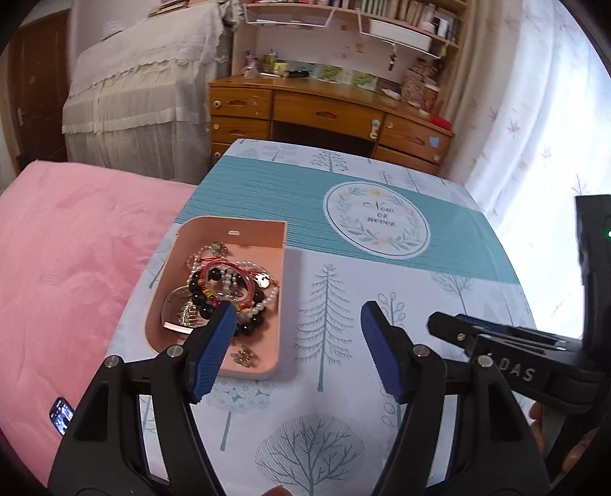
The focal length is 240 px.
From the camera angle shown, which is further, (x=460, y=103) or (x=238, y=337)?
(x=460, y=103)

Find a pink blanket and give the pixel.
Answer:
(68,267)

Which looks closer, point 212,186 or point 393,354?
point 393,354

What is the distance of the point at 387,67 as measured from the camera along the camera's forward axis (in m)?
1.160

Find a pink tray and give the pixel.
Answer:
(275, 310)

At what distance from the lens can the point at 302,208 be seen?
39.1cm

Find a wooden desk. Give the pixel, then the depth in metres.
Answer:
(328, 110), 0.948 metres

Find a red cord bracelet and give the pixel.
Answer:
[229,272]

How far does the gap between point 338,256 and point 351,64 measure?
1.516 meters

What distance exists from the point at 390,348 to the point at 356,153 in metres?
1.129

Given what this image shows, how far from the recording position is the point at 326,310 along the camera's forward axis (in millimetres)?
265

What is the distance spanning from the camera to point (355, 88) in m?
1.207

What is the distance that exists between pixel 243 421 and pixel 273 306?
134mm

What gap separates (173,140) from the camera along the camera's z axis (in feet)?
3.424

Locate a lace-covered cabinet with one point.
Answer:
[141,99]

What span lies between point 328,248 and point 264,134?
0.952m

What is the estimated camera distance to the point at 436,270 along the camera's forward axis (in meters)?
0.331

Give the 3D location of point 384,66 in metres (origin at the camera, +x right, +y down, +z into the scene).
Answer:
(0.570, -1.154, 1.164)

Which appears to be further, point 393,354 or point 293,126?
point 293,126

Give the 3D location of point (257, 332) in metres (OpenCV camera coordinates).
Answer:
(-0.044, 0.097, 0.232)

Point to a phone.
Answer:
(61,416)

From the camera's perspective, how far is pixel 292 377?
0.204m

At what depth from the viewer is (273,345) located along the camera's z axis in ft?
0.736
